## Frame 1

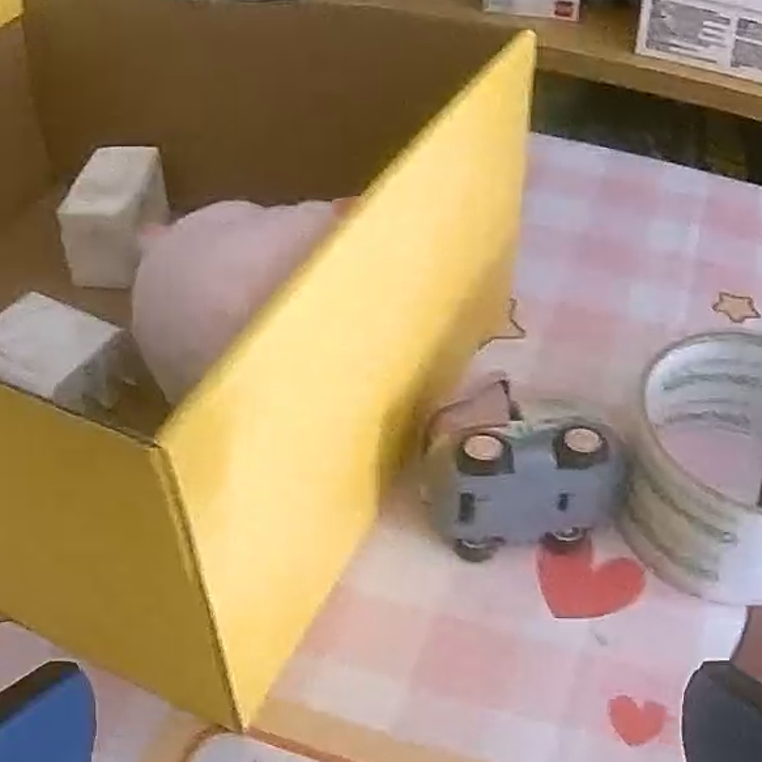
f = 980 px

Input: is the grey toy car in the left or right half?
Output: Right.
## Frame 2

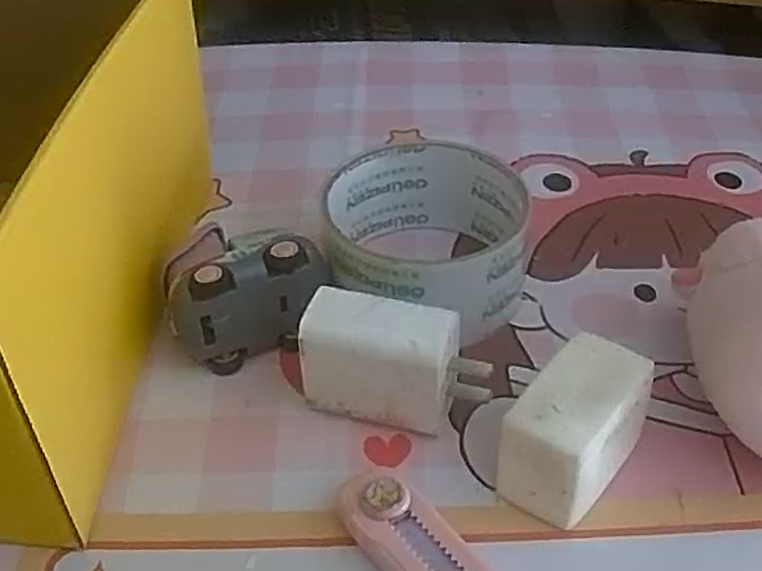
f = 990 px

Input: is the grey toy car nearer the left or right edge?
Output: Left.
